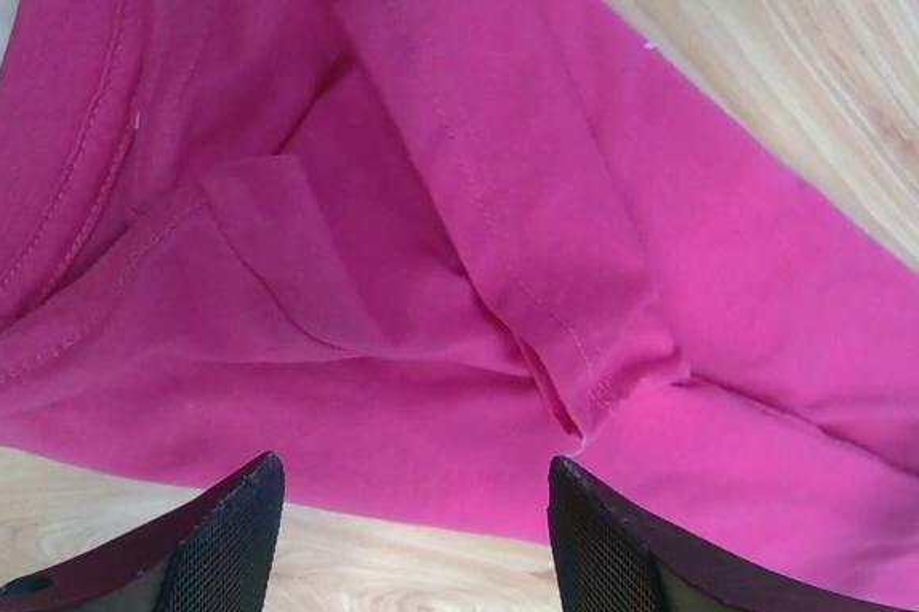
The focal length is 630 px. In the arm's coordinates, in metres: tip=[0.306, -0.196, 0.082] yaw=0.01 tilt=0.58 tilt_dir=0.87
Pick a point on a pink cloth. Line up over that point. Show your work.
Pink cloth: at (423, 249)
Where the gripper would land: (342, 382)
Gap right in the picture ≈ 0.028 m
Gap up in the picture ≈ 0.039 m
Picture right, in the arm's axes = (cos(yaw), sin(yaw)) = (cos(0.01), sin(0.01)) = (1.000, 0.010)
Picture up, in the arm's axes = (-sin(yaw), cos(yaw)) = (-0.010, 1.000)
Move = gap right * picture right + gap up * picture up = 0.028 * (1.000, 0.010) + 0.039 * (-0.010, 1.000) = (0.028, 0.039) m
Goal = tip + move = (0.306, -0.196) + (0.028, 0.039) = (0.334, -0.157) m
Distance to move = sqrt(0.028^2 + 0.039^2) = 0.048 m
Already lined up (within 0.02 m)? 0.048 >= 0.02, so no
